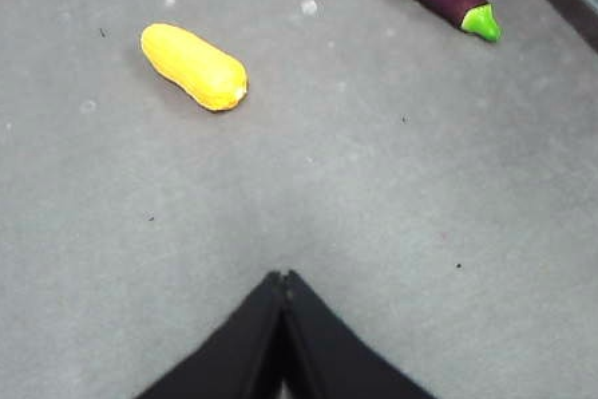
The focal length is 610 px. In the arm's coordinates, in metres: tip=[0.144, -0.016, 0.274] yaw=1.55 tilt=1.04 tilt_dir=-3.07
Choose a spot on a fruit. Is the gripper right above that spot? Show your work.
Fruit: at (194, 67)
Going straight down, the gripper lands: below the picture
Gap right in the picture ≈ -0.109 m
Gap up in the picture ≈ 0.336 m
Picture right, in the arm's axes = (cos(yaw), sin(yaw)) = (cos(1.55), sin(1.55)) = (0.021, 1.000)
Picture up, in the arm's axes = (-sin(yaw), cos(yaw)) = (-1.000, 0.021)
Move = gap right × picture right + gap up × picture up = -0.109 × (0.021, 1.000) + 0.336 × (-1.000, 0.021) = (-0.338, -0.102) m
New position = tip + move = (0.144, -0.016) + (-0.338, -0.102) = (-0.194, -0.118) m
Length of the move = √((-0.338)² + (-0.102)²) = 0.353 m
Lined up (within 0.02 m)? 0.353 ≥ 0.02, so no
